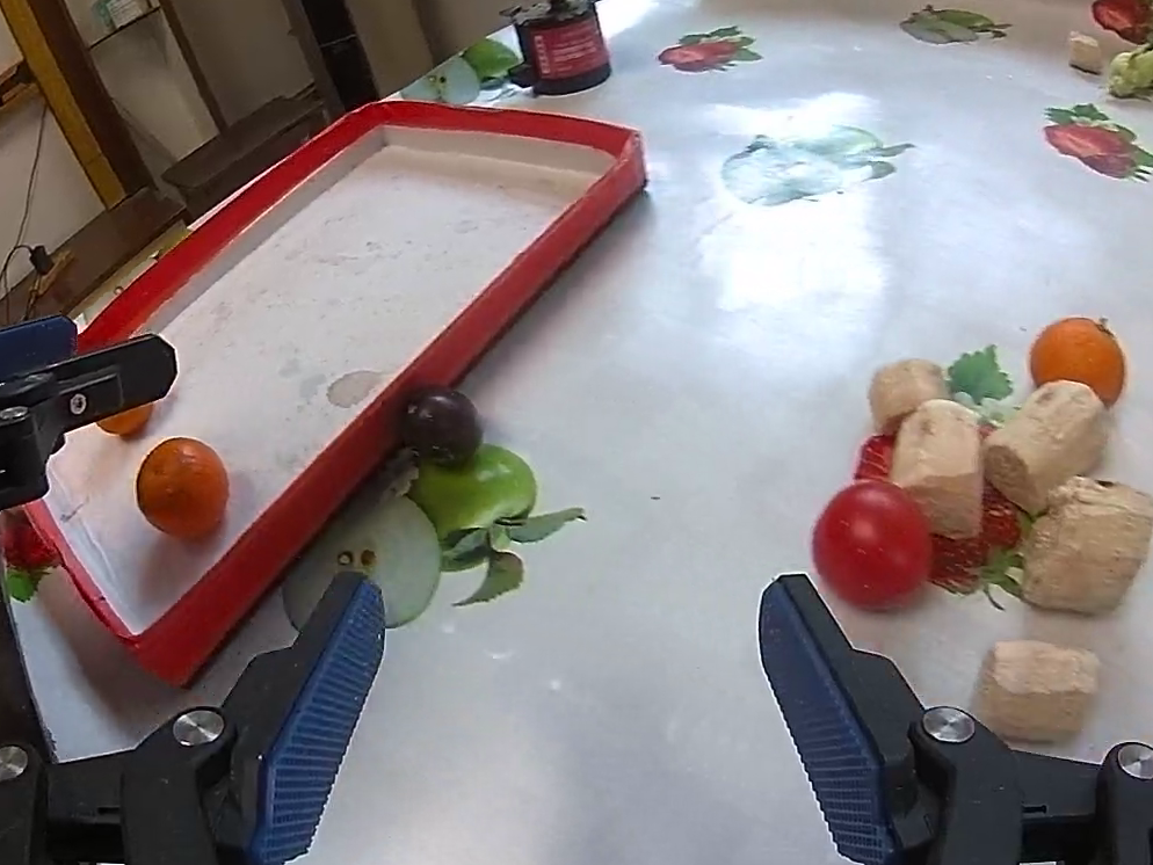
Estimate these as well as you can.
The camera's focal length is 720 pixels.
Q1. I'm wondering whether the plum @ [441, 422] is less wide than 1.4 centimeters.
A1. No

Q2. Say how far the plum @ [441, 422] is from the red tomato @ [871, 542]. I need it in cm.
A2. ~13.3 centimeters

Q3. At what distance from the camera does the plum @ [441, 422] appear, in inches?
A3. ~8.8 inches

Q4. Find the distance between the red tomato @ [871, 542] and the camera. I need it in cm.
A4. ~15.8 centimeters

